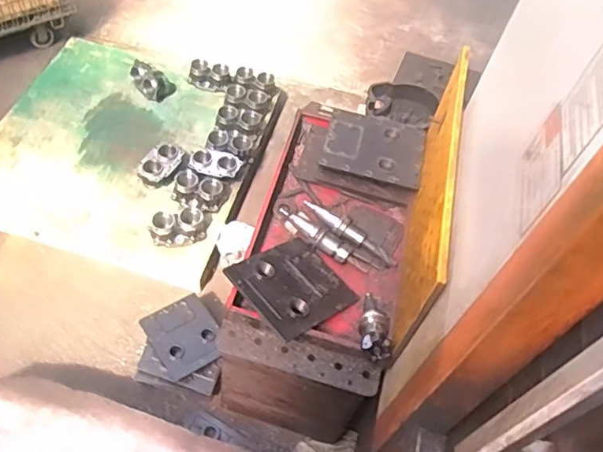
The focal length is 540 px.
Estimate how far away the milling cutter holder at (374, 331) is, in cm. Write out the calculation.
Edge pixels: (371, 294), (373, 361)
Actual size ~ 14.4 cm
Size in pixels = sqrt((373 - 371)**2 + (361 - 294)**2) = 67 px
Depth = focal length * actual size / size in pixels = 540 * 14.4 / 67 = 116.1 cm
